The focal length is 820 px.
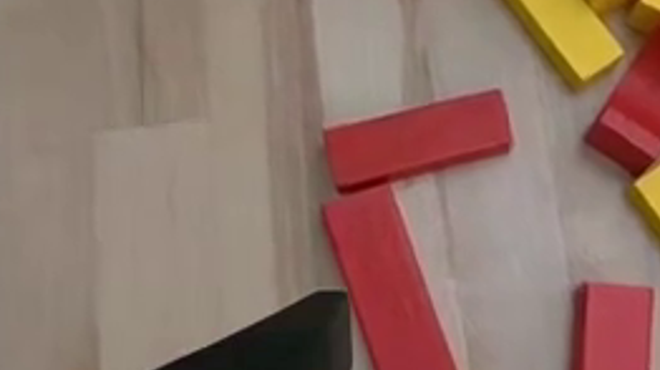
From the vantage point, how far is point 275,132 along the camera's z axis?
356 millimetres

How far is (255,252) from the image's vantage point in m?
0.345

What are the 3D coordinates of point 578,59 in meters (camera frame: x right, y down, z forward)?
(0.105, -0.054, 0.336)

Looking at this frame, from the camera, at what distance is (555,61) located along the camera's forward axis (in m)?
0.345

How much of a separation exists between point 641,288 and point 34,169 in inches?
9.83

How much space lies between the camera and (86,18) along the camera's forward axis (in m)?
0.375

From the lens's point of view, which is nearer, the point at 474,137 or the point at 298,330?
the point at 298,330

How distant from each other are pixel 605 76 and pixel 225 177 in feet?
0.554

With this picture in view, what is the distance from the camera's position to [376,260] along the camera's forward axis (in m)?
0.327

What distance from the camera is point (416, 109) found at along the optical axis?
33.8 cm

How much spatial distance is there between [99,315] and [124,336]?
13 mm

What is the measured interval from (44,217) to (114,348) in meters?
0.060

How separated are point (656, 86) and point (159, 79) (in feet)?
0.690

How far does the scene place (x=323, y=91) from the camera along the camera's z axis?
1.176 ft

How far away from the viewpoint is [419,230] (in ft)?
1.120

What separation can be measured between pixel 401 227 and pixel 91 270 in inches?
4.84

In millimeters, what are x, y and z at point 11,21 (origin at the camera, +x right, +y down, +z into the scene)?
(-130, -69, 378)

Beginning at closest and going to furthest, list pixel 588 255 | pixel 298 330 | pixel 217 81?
1. pixel 298 330
2. pixel 588 255
3. pixel 217 81

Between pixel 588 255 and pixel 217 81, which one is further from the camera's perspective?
pixel 217 81

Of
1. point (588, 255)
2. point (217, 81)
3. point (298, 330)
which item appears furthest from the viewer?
point (217, 81)

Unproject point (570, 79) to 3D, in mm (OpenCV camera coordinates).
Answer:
(104, -46, 344)

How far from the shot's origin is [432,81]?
35.6cm
